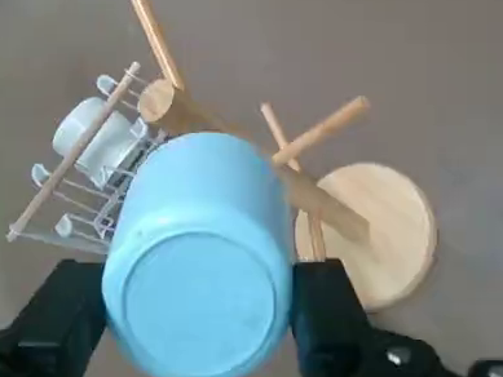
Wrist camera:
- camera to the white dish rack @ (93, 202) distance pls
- 76.0 cm
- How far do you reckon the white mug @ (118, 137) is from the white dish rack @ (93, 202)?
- 21.9 cm
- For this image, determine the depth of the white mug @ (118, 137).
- 58.5 cm
